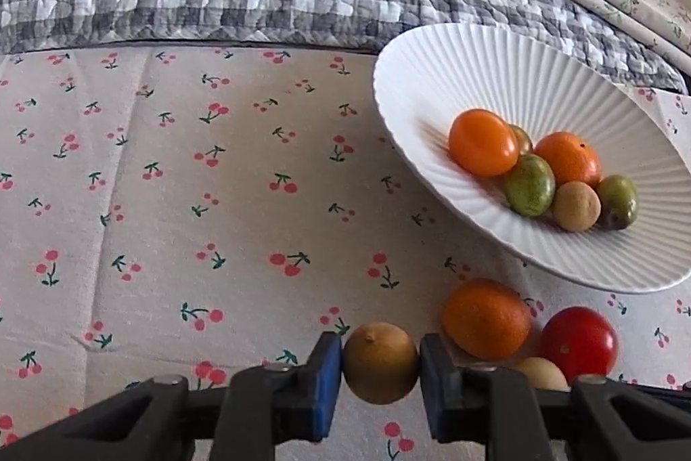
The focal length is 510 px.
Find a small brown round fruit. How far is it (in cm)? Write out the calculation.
Location: (380, 361)
Edge pixels: (380, 322), (380, 405)
Span in pixels = 405 - 322 = 83 px
Actual span ~ 2.4 cm
Depth = focal length * actual span / span in pixels = 510 * 2.4 / 83 = 14.7 cm
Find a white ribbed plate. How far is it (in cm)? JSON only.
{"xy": [591, 110], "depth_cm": 32.8}
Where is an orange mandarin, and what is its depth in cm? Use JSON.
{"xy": [486, 319], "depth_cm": 19.6}
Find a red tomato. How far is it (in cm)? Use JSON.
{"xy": [579, 343], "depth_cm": 20.1}
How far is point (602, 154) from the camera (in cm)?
31.3
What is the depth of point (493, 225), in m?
0.216
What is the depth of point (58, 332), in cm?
17.5
